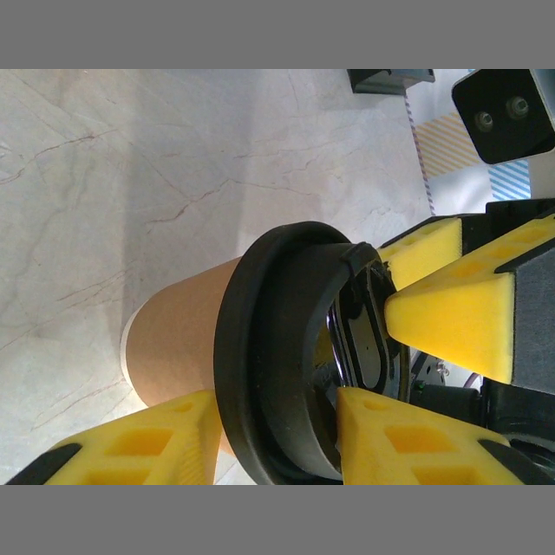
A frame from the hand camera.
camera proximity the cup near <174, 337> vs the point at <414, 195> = the cup near <174, 337>
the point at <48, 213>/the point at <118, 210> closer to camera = the point at <48, 213>
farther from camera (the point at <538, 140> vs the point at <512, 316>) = the point at <538, 140>
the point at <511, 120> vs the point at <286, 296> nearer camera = the point at <286, 296>
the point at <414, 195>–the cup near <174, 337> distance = 449 mm
